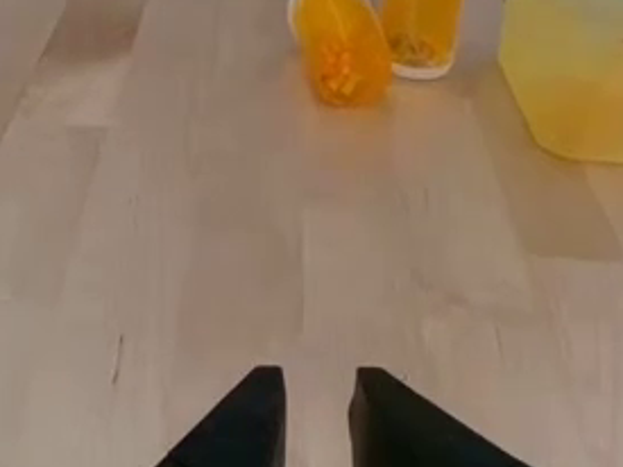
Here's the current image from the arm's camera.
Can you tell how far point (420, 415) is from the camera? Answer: approx. 3.4 inches
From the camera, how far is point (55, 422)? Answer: approx. 9.1 inches
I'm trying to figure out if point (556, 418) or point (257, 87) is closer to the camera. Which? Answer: point (556, 418)
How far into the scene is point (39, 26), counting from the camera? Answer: approx. 16.7 inches
